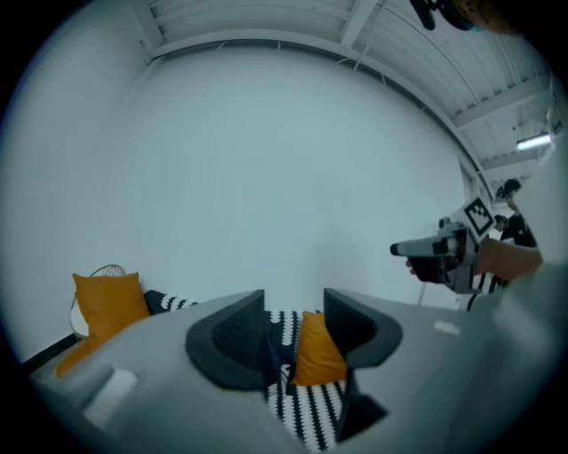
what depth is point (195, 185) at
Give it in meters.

0.66

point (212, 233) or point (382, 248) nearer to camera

point (212, 233)

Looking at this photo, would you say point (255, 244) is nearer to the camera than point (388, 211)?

Yep

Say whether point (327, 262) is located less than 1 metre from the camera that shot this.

Yep

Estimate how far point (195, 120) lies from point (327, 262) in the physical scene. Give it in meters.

1.27

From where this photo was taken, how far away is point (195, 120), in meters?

0.65

